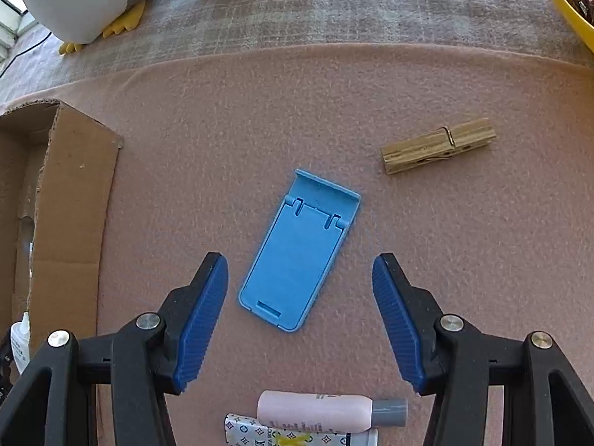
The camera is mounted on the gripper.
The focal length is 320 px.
Input: Pulling the wooden clothespin at (438, 146) toward the side edge of the photo it's closest to: left or right?
Output: right
Input: After rotating the image 180 degrees, does the patterned lighter at (293, 442) appear to the left of the wooden clothespin at (438, 146)?
Output: no
